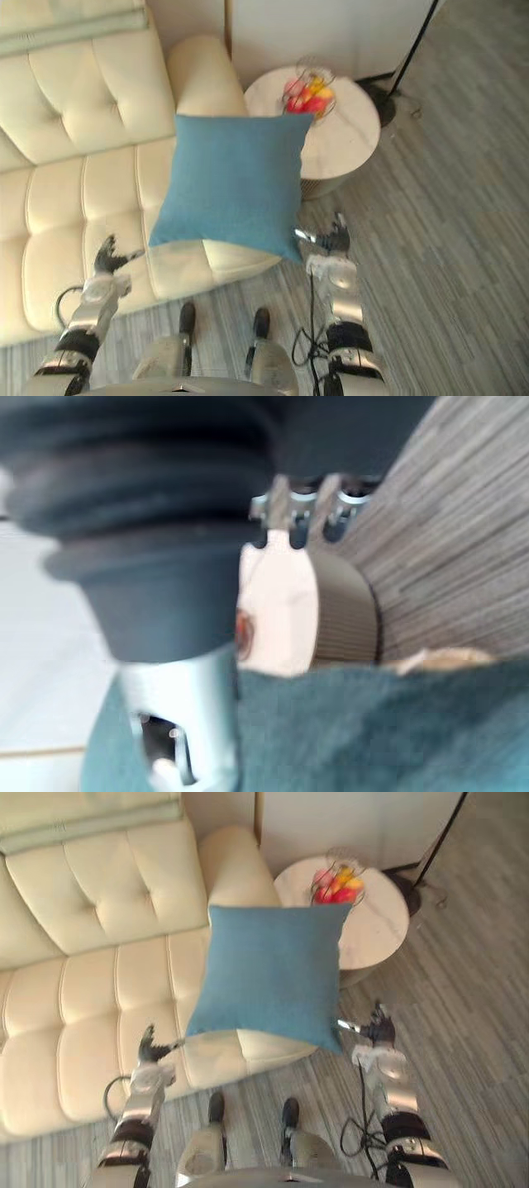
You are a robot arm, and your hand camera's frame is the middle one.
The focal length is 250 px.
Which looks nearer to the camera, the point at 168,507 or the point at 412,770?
the point at 168,507

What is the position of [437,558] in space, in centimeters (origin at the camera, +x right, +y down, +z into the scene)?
(43.6, -11.1, 60.9)

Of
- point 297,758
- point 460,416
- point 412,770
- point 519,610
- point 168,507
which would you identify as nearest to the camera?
point 168,507

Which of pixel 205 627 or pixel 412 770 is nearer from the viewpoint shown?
pixel 205 627

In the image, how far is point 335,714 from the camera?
4.29 inches

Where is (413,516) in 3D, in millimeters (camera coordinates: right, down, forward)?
(421, -238, 678)

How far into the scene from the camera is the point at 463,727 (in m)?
0.079

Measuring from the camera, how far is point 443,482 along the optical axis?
0.630 meters

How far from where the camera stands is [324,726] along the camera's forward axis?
109mm

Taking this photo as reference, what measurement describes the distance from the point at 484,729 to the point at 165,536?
4.09 inches

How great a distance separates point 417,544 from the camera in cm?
65.6

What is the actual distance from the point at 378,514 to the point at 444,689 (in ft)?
2.619

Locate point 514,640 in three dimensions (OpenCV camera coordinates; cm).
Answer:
(48.4, 7.1, 46.5)

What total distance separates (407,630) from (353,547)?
0.319 metres

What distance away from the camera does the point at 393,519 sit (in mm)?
725

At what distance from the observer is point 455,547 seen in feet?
1.901

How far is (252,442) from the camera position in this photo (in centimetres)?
4.4

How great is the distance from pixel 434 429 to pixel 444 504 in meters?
0.233

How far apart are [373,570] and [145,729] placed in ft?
2.618

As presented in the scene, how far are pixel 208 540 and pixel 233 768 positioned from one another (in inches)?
2.20

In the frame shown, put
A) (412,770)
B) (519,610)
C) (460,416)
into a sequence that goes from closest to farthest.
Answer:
(412,770) → (519,610) → (460,416)

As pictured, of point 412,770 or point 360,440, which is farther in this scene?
point 412,770

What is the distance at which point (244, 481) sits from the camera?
1.76 inches
